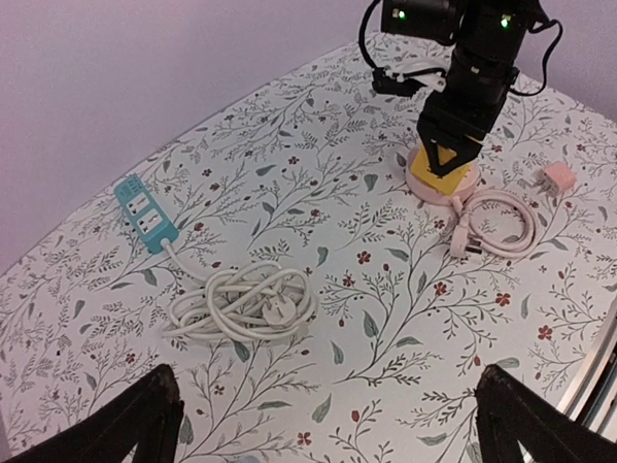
In the camera view, which side of the plug at (280,310), left or right, faces toward the gripper?
a. left b. right
b
Going straight to the teal power strip at (155,228) from the plug at (280,310), does the wrist move toward the image's left or right side?
a. left b. right
a
To push the teal power strip at (155,228) off the nearer of the photo's left and right edges, which side of it do I poke, left or right?
a. left b. right
b
